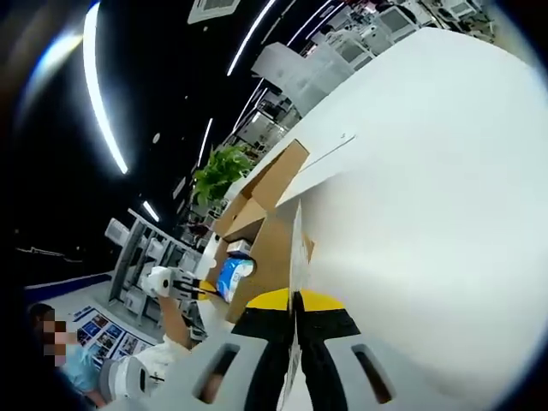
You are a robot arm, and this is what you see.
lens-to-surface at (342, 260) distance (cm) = 24.5
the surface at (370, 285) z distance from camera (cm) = 18.3
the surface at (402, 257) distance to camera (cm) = 16.7
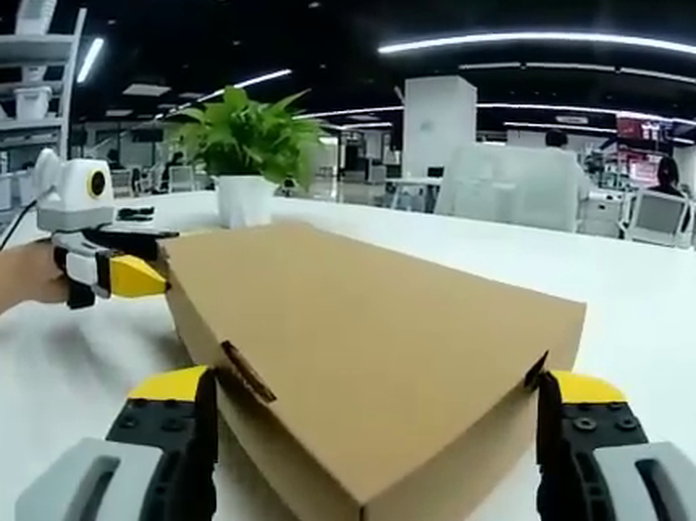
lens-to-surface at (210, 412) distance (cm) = 9.7
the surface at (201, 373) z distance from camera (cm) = 10.4
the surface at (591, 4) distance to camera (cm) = 179.4
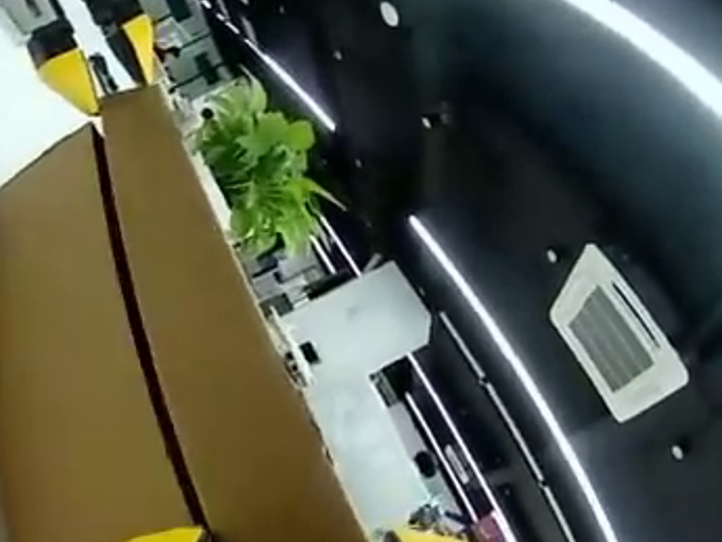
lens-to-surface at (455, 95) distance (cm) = 304.6
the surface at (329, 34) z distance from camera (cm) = 402.9
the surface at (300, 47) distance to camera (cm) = 467.3
